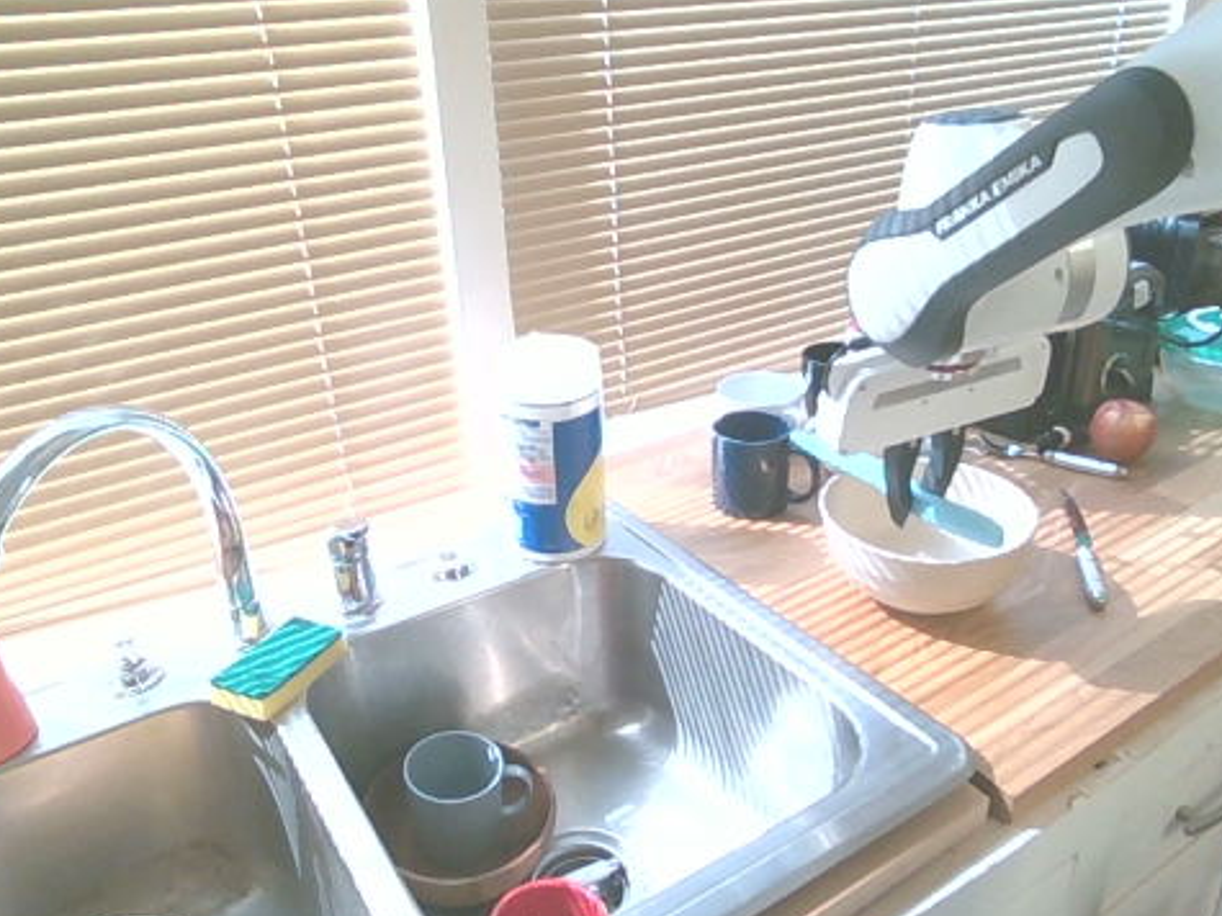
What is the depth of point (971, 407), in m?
0.818
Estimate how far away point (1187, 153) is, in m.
0.458
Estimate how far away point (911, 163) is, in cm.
71.1
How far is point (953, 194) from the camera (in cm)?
57.0
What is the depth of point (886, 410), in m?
0.787
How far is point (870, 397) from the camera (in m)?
0.775
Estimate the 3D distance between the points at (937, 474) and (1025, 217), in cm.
36.7
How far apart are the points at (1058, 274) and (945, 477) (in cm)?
27.3
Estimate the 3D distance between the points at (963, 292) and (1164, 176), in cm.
12.8
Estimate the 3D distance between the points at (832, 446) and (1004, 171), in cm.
30.0
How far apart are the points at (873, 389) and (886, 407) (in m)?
0.024
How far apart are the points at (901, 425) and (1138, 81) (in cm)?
37.1
